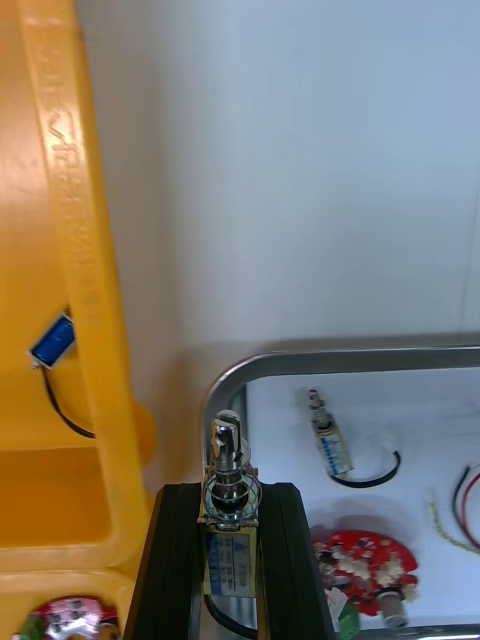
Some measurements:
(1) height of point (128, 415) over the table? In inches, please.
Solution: 2.6 inches
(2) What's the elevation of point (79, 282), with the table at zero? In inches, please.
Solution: 2.7 inches
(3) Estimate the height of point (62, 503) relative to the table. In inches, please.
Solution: 1.6 inches
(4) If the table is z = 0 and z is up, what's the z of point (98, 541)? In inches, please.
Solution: 2.6 inches
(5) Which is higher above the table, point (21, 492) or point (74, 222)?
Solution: point (74, 222)
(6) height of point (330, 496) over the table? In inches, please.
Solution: 0.0 inches
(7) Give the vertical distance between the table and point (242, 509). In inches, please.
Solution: 5.3 inches
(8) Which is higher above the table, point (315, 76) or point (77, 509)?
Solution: point (77, 509)
